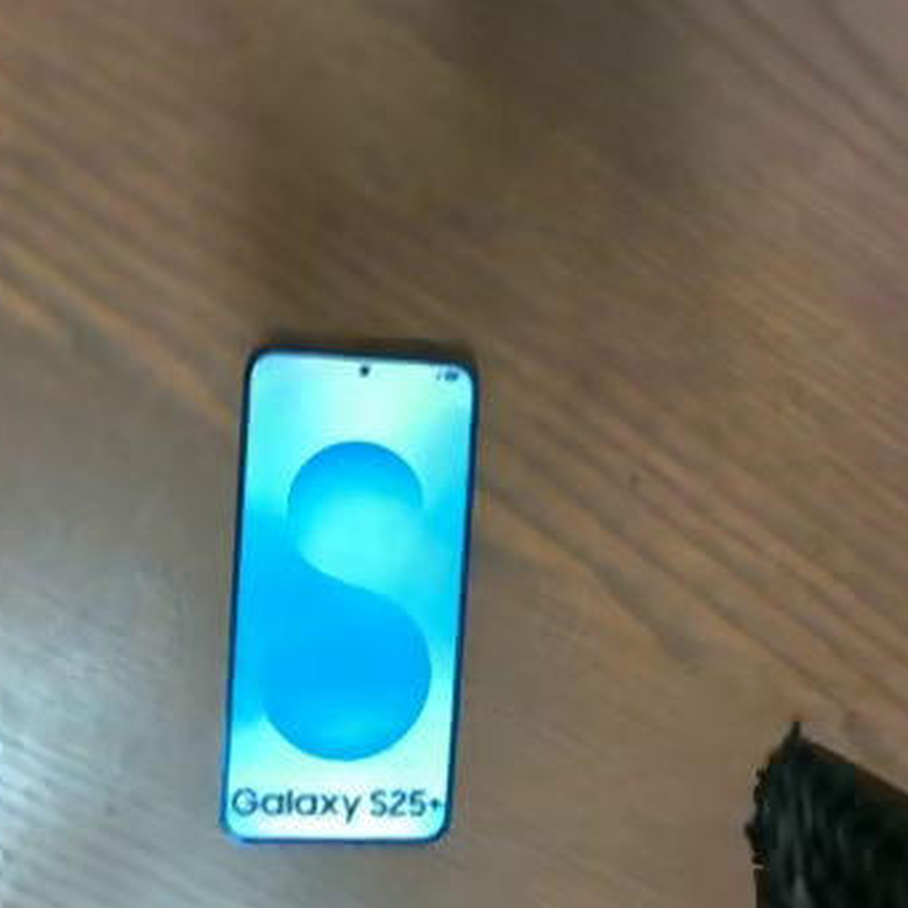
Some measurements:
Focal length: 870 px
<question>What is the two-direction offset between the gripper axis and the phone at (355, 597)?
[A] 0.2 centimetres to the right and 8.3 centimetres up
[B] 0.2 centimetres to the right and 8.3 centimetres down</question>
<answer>B</answer>
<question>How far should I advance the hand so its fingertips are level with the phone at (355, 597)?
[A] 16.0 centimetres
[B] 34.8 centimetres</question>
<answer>A</answer>
